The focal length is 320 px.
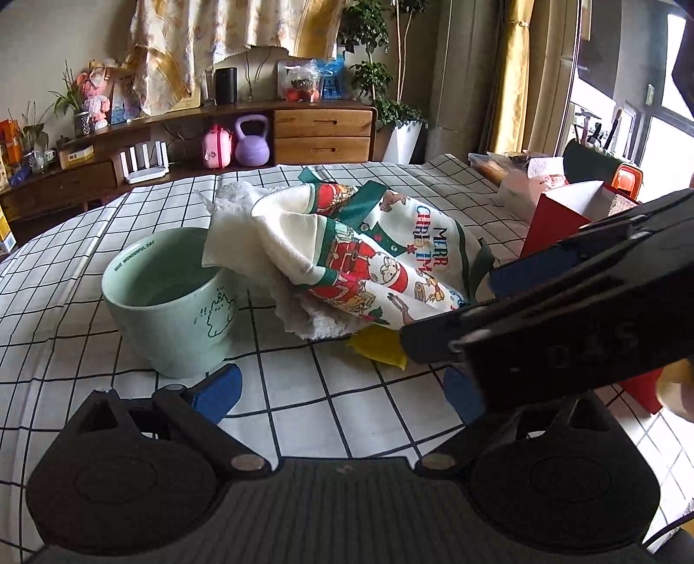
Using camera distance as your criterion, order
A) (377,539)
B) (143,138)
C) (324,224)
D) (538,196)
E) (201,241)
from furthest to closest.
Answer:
(143,138), (538,196), (201,241), (324,224), (377,539)

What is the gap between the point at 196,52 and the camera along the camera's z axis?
1.203 m

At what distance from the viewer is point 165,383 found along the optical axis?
19.2cm

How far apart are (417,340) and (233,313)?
12.3 cm

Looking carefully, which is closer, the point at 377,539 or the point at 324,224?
the point at 377,539

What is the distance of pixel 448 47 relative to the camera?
1344mm

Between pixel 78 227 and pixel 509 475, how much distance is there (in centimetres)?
53.9

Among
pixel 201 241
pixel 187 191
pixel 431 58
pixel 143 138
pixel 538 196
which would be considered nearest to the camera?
pixel 201 241

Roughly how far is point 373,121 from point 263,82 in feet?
2.226

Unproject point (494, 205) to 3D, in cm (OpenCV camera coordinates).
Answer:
(23.5, -12.9, 46.0)

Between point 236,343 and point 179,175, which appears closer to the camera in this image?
point 236,343

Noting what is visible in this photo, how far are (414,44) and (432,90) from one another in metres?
0.310

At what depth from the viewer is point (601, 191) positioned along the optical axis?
0.365 meters

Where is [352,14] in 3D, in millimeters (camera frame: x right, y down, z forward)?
(43, -1375, 1206)

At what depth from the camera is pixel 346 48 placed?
1377 mm

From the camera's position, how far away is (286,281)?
17.9 centimetres

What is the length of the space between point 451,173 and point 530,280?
1.552 ft

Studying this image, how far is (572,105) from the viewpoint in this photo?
1290mm

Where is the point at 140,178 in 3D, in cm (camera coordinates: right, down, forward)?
(-106.8, -57.9, 139.6)

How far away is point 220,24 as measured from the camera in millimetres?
1128

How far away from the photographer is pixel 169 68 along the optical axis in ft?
3.992

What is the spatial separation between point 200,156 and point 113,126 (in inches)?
22.39

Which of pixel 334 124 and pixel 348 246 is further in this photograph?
pixel 334 124
